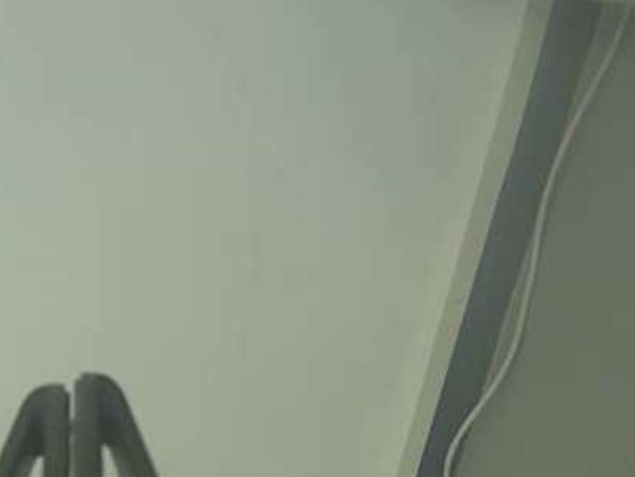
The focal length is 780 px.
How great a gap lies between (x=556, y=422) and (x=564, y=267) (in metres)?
0.144

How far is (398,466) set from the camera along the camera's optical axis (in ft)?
3.044

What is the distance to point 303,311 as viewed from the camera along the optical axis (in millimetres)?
799

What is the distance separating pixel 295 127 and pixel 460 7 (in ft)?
0.545

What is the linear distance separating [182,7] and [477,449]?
0.566 metres

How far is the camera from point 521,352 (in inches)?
33.84

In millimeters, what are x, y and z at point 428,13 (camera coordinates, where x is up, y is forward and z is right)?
(187, 735, 85)

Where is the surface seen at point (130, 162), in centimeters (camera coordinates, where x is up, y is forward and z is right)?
(6.8, 67.0, -15.8)

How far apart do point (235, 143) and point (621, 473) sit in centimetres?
42.8

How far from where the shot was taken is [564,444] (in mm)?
796

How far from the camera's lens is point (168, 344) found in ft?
2.465

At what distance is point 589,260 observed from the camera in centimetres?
78.3

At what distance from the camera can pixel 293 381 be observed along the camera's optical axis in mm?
827

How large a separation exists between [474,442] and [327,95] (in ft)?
1.405

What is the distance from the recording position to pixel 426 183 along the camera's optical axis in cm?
79.9

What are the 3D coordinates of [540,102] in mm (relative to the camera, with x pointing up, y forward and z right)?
(118, 801, 188)

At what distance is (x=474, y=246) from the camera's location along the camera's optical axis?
0.835 metres

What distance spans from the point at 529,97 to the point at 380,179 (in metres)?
0.143
